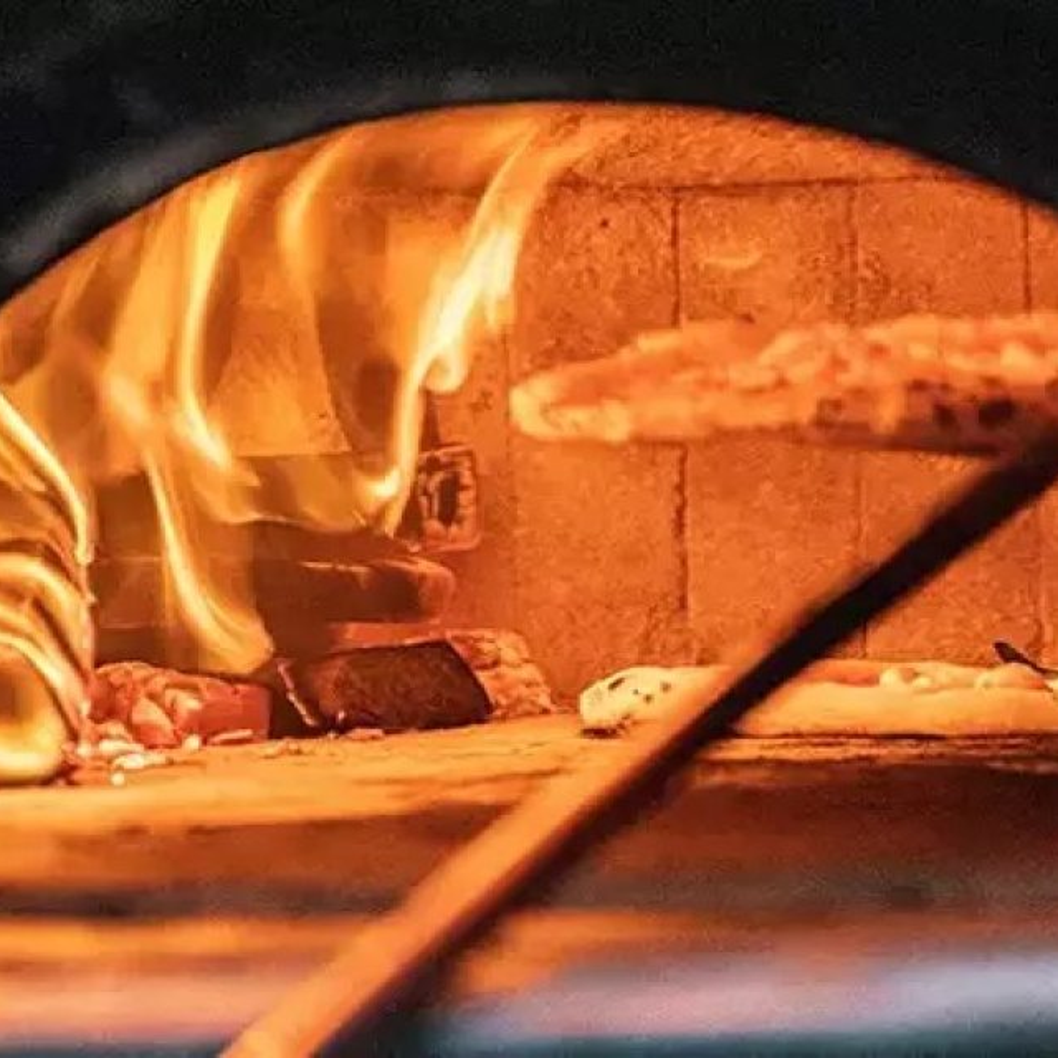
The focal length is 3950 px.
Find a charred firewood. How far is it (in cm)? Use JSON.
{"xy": [387, 688], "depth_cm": 138.5}
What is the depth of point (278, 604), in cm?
141.5
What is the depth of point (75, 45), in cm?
105.9
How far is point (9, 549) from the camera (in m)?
1.358
